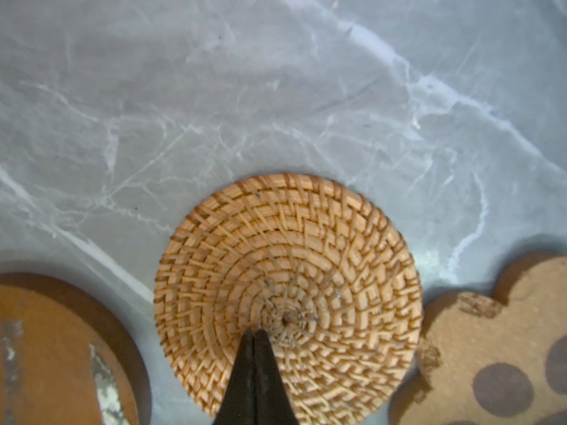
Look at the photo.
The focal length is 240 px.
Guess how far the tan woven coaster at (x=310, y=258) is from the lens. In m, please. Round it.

0.09m.

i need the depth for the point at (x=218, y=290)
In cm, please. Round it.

9cm.

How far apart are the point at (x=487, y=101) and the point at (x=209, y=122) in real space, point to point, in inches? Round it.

4in.

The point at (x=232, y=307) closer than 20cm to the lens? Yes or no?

Yes.

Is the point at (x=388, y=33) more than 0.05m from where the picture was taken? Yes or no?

Yes.

